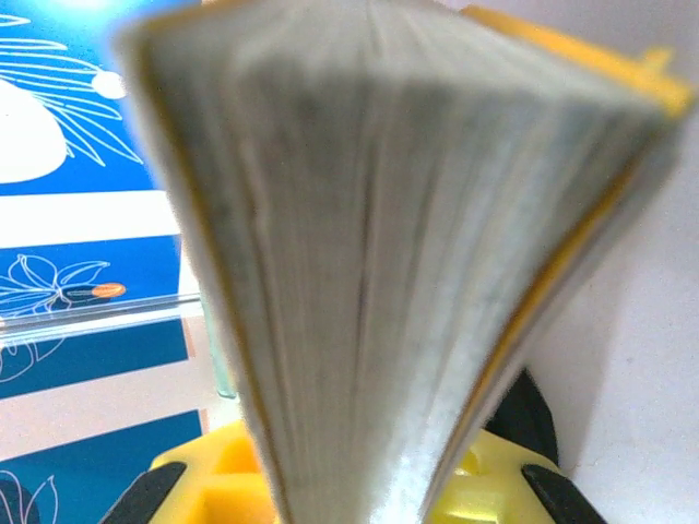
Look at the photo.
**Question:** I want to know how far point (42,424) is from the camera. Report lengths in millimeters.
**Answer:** about 776mm

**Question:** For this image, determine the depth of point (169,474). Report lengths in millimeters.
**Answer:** about 60mm

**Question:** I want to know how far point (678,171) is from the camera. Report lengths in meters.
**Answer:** about 0.184m

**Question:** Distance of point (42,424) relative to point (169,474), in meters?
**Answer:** about 0.931m

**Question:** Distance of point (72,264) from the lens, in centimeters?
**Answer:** about 73.0cm

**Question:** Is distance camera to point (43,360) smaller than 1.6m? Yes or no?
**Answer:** yes

